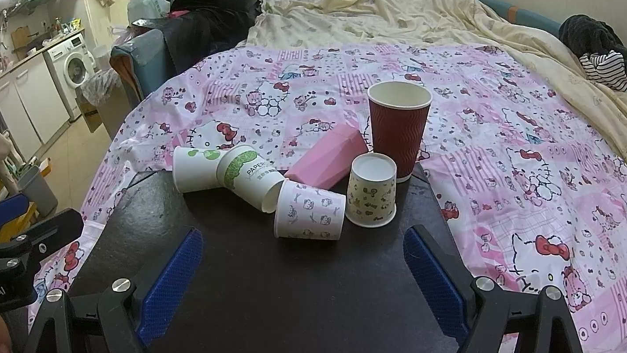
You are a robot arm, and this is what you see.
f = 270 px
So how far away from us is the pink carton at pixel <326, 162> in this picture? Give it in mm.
Measured from the camera, the pink carton at pixel <326, 162> is 350 mm away.
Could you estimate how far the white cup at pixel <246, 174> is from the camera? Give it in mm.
The z-distance from the camera to the white cup at pixel <246, 174> is 333 mm.
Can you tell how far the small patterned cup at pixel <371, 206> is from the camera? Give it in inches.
In this image, the depth of the small patterned cup at pixel <371, 206> is roughly 12.0 in.
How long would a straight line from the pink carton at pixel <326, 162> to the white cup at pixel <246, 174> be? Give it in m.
The estimated distance from the white cup at pixel <246, 174> to the pink carton at pixel <326, 162> is 0.104 m.
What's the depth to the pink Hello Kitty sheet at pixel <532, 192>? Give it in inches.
The pink Hello Kitty sheet at pixel <532, 192> is at a depth of 11.8 in.
